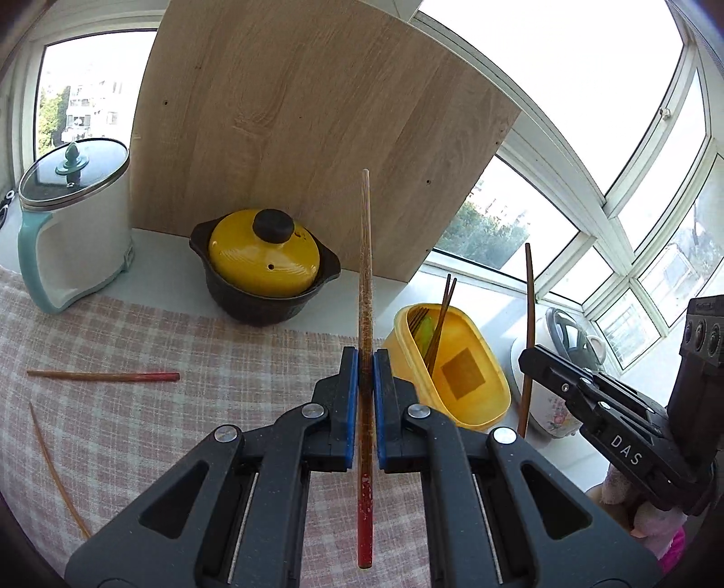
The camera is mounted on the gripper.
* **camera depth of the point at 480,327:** 23.4 inches.
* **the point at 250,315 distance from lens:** 12.2 inches.
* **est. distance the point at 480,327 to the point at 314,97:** 22.0 inches.
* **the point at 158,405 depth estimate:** 8.3 inches.
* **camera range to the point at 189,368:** 10.1 inches.
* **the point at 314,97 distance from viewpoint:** 11.6 inches.
